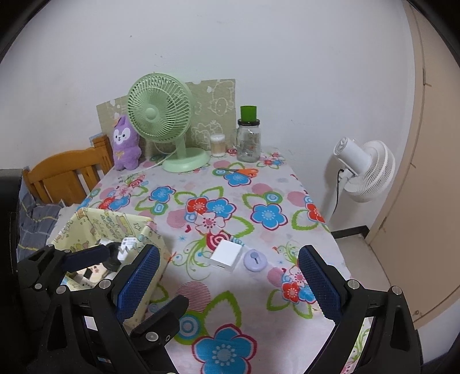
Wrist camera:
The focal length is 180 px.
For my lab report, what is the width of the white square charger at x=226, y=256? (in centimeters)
4.4 cm or so.

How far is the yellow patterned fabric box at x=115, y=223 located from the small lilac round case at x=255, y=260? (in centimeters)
Approximately 25.5 cm.

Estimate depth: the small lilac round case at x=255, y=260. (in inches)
Estimated at 11.1 in.

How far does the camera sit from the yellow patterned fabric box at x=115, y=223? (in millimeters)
About 267 mm.

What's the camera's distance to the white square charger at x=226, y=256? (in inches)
Depth: 10.9 in.

